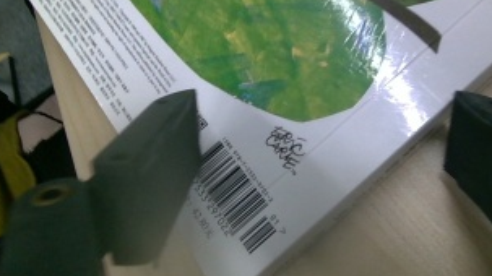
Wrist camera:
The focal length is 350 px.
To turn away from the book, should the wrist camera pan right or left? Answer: left
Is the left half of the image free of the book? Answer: yes
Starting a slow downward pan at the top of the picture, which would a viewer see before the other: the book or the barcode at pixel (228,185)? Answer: the book
